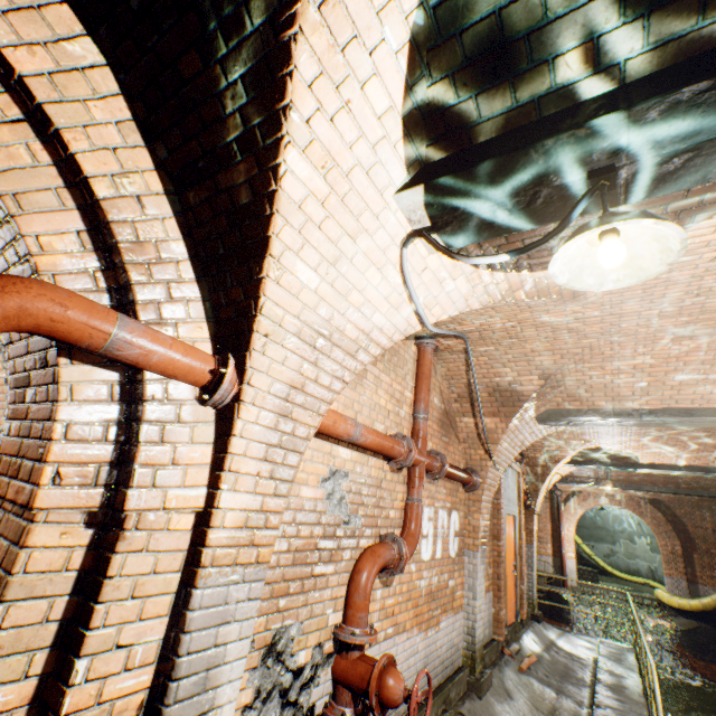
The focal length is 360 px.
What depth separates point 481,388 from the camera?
5.37 meters

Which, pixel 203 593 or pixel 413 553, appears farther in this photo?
pixel 413 553

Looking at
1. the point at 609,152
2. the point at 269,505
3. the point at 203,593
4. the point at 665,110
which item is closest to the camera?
the point at 665,110

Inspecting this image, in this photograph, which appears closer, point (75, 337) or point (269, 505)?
point (75, 337)

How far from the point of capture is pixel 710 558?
1420cm

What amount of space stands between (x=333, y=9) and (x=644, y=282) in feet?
10.4

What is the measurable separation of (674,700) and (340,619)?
55.0 feet

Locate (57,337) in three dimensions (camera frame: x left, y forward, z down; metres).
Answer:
(1.21, 1.44, -0.08)

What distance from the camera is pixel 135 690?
1.59 meters

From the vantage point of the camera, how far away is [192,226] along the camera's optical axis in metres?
2.05

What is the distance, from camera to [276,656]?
2.39m

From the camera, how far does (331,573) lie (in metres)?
2.93

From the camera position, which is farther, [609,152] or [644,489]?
[644,489]

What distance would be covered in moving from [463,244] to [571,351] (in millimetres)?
2905

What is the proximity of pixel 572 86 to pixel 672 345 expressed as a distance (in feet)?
12.1

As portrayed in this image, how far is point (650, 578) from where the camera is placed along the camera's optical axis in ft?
67.2

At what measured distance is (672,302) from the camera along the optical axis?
3.32 m

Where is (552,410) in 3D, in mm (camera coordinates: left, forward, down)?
(-3094, 5707, 829)

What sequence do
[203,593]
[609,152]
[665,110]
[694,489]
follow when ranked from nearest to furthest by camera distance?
[665,110]
[609,152]
[203,593]
[694,489]

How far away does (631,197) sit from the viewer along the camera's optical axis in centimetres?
181

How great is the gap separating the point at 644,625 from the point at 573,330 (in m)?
16.5

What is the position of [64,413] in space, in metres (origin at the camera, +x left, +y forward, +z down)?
(1.29, 1.57, 0.24)

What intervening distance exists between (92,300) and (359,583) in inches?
112
